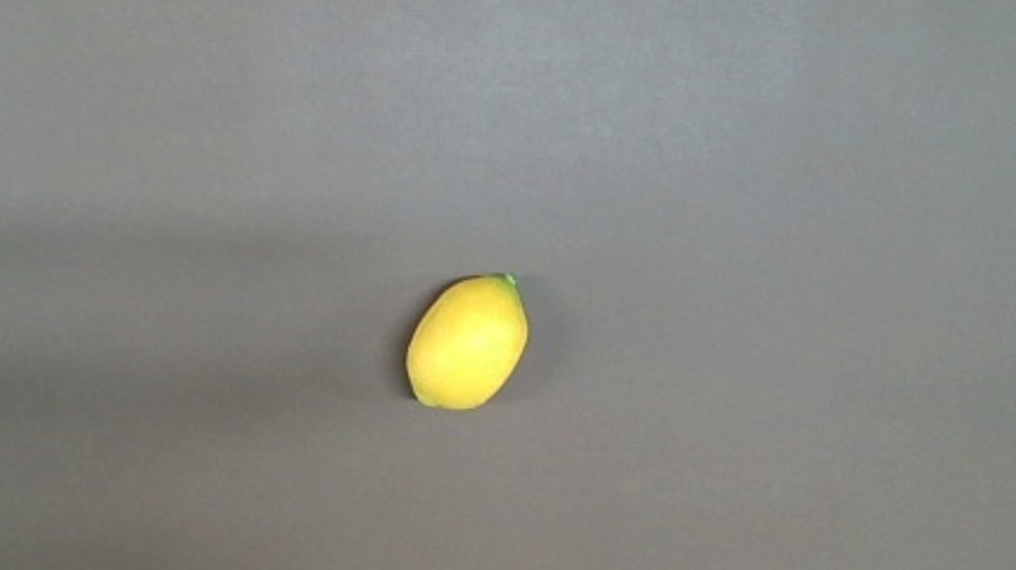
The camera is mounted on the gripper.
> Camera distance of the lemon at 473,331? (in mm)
538 millimeters
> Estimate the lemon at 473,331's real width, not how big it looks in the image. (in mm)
69 millimeters
